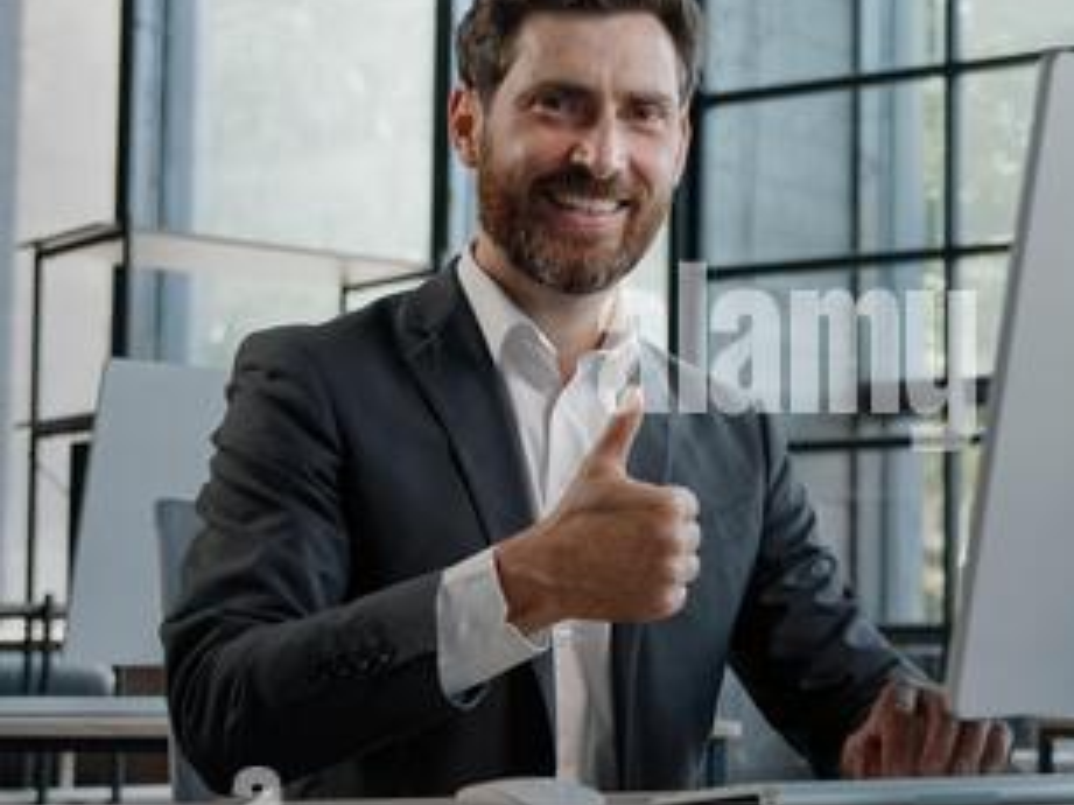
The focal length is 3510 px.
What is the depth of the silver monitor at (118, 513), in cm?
350.7
